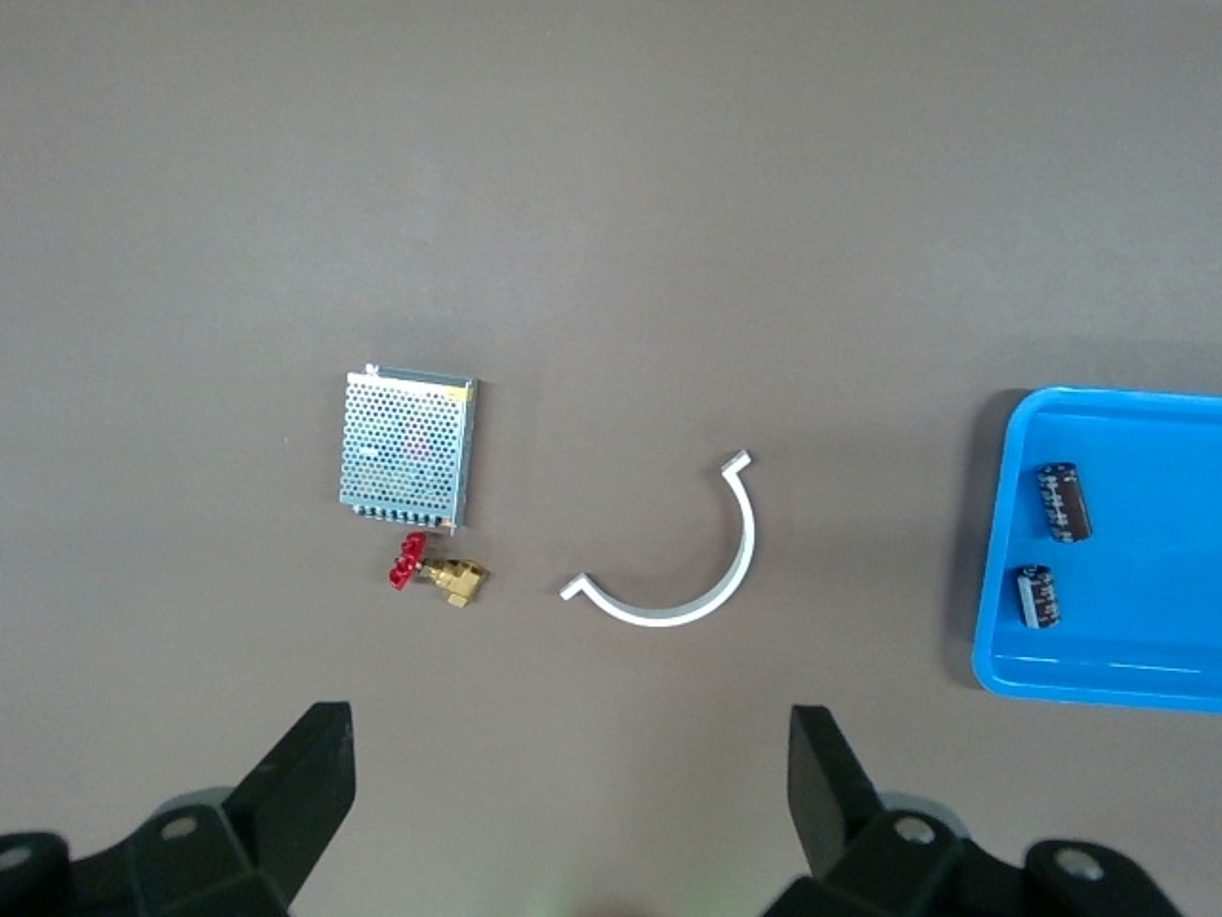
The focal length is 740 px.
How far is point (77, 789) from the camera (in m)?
0.713
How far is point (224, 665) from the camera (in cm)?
68.5
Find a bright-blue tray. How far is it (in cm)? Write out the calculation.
Pixel: (1135, 640)
Opposite edges: (1096, 702), (1115, 390)
Size in pixels = √((1115 − 1096)² + (702 − 390)²) = 313 px
Real size ≈ 26.5 cm
Depth = focal length × real size / size in pixels = 740 × 26.5 / 313 = 62.7 cm
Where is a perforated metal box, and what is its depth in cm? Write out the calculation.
Pixel: (409, 421)
Opposite edges: (398, 520), (413, 372)
Size in pixels = √((413 − 398)² + (520 − 372)²) = 149 px
Real size ≈ 12.4 cm
Depth = focal length × real size / size in pixels = 740 × 12.4 / 149 = 61.6 cm
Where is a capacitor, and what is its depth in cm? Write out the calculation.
Pixel: (1058, 478)
Opposite edges: (1054, 463), (1074, 541)
Size in pixels = √((1074 − 1054)² + (541 − 463)²) = 81 px
Real size ≈ 6.6 cm
Depth = focal length × real size / size in pixels = 740 × 6.6 / 81 = 60.3 cm
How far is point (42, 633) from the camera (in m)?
0.687
